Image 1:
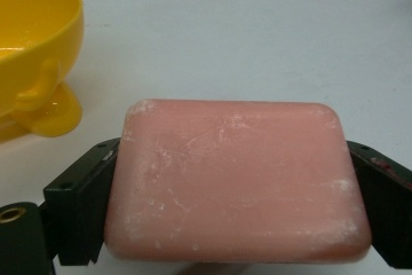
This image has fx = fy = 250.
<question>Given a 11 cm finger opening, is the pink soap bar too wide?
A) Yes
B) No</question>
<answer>B</answer>
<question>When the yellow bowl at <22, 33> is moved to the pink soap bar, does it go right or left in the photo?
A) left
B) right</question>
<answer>B</answer>
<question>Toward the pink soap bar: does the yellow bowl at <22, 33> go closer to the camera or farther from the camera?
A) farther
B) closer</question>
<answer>B</answer>
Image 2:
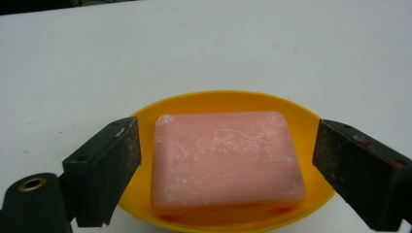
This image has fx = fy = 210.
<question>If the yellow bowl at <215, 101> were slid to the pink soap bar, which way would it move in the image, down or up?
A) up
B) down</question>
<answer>B</answer>
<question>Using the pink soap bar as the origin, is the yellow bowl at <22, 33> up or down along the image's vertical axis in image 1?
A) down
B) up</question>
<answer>B</answer>
